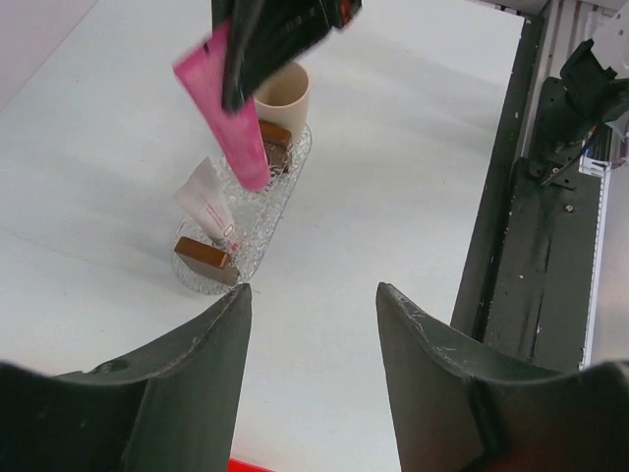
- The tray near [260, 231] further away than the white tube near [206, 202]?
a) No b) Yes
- b
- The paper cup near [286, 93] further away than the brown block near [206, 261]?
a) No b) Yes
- b
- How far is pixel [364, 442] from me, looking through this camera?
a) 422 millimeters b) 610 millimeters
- a
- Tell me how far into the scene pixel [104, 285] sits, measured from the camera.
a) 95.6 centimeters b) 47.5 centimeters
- b
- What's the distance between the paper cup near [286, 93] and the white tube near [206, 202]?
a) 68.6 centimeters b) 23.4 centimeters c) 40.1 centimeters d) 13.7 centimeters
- b
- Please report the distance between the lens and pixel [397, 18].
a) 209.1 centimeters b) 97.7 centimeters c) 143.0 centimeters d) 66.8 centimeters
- d
